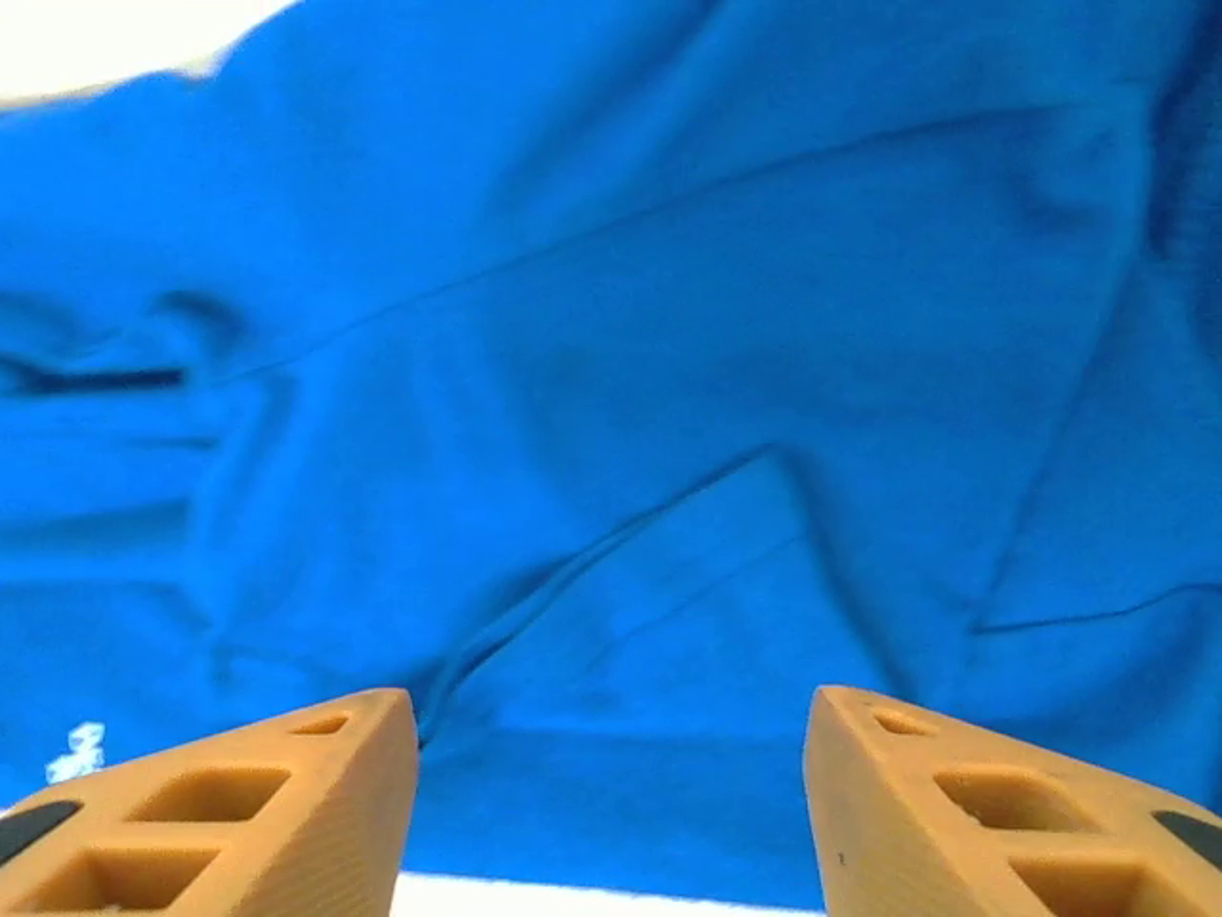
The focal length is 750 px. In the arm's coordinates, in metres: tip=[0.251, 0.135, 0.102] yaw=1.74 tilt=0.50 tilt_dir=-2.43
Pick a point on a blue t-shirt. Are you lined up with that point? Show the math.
Blue t-shirt: at (608, 377)
Spot straight below the gripper: (713, 585)
Gap right in the image ≈ -0.026 m
Gap up in the image ≈ 0.048 m
Image right, in the arm's axes = (cos(yaw), sin(yaw)) = (cos(1.74), sin(1.74)) = (-0.168, 0.986)
Image up, in the arm's axes = (-sin(yaw), cos(yaw)) = (-0.986, -0.168)
Move = gap right × image right + gap up × image up = -0.026 × (-0.168, 0.986) + 0.048 × (-0.986, -0.168) = (-0.043, -0.034) m
Target = tip + move = (0.251, 0.135) + (-0.043, -0.034) = (0.208, 0.101) m
Length of the move = √((-0.043)² + (-0.034)²) = 0.055 m
Lined up (within 0.02 m)? 0.055 ≥ 0.02, so no
